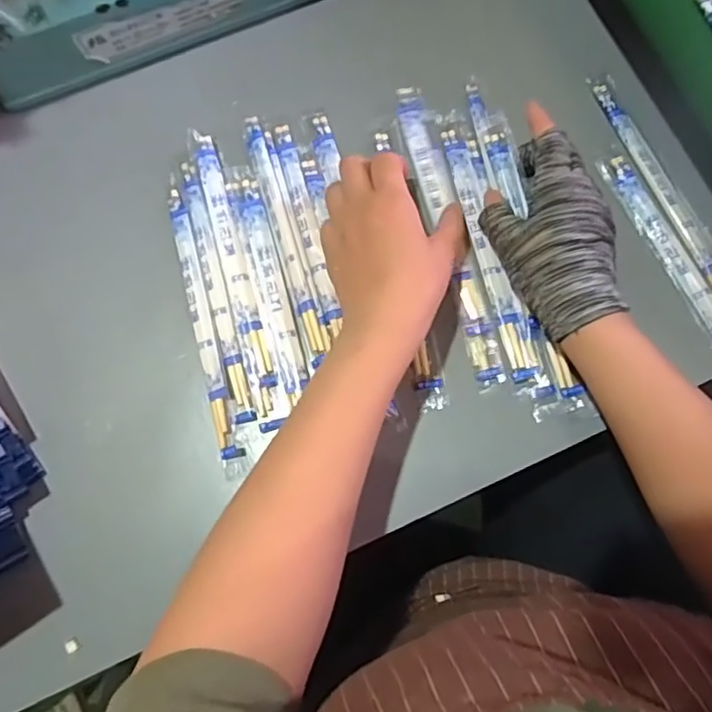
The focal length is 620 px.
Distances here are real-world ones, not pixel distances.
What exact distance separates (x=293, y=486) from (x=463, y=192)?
252mm

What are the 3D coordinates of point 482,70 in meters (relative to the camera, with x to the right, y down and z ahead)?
(0.109, -0.241, 0.498)

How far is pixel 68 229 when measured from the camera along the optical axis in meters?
0.52

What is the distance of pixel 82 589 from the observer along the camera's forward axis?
0.44 m

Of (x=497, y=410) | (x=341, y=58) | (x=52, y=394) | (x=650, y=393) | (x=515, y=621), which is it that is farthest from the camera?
(x=341, y=58)

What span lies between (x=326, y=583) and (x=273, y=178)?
0.29 m

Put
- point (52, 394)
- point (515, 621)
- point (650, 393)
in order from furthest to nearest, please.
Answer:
point (52, 394)
point (650, 393)
point (515, 621)

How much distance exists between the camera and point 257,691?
29.7 centimetres

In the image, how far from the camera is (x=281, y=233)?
1.490 ft

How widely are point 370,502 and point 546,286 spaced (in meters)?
0.18

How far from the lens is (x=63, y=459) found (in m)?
0.46

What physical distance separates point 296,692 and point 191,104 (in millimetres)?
459

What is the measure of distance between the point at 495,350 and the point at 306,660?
22.5 cm

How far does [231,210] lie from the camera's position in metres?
0.46

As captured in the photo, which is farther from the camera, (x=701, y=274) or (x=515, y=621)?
(x=701, y=274)

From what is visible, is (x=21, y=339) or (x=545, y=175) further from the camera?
(x=21, y=339)

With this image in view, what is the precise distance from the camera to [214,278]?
17.90 inches

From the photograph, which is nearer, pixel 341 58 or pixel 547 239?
pixel 547 239

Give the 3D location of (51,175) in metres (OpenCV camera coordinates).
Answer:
(-0.238, -0.146, 0.513)

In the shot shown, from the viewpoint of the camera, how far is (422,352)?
1.420 feet

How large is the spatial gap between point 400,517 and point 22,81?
42.3 cm

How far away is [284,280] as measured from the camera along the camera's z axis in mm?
448

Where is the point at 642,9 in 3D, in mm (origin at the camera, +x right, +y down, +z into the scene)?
(207, -250, 412)
